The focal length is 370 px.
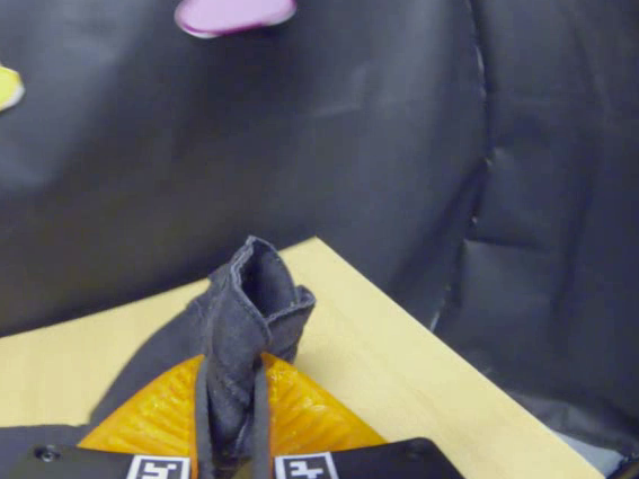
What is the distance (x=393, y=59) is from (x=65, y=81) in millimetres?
486

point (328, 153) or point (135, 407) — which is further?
point (328, 153)

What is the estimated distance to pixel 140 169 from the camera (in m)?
0.406

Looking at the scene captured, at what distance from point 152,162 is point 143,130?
0.050m

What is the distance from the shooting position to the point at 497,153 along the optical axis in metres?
0.662

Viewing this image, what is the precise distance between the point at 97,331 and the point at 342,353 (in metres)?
0.339

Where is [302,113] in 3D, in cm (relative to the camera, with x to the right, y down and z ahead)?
(-1.8, -20.4, 49.2)

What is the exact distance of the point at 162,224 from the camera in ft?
1.528

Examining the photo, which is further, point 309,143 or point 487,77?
point 487,77

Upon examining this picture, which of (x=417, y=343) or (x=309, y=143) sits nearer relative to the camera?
(x=417, y=343)

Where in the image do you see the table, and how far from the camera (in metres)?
(417, 392), 0.318 metres

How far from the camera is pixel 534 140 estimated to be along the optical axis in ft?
1.949

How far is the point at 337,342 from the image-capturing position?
395 mm

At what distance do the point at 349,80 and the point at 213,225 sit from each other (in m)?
0.325

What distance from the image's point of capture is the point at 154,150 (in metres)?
0.404

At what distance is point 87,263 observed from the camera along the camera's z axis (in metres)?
0.432

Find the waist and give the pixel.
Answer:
(250,316)

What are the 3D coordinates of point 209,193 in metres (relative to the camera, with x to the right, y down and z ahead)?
(-0.151, -0.072, 0.479)

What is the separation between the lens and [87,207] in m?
0.391
